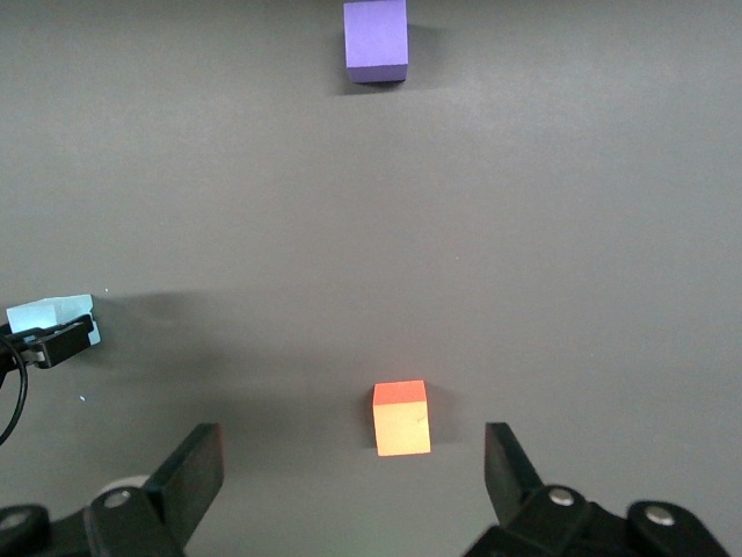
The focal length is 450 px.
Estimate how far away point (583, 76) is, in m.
0.49
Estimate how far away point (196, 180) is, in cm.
52.7
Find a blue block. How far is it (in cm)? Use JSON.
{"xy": [50, 312], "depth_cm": 50.4}
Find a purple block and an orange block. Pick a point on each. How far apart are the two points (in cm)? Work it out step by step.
Purple block: pixel (375, 23), depth: about 43.6 cm
Orange block: pixel (400, 403), depth: about 50.3 cm
Gap across the image: about 39.0 cm
Depth gap = 50.3 - 43.6 = 6.7 cm
Straight-line distance = sqrt(gap across the image^2 + depth gap^2) = sqrt(39.0^2 + 6.7^2) = 39.6 cm
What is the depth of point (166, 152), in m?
0.52
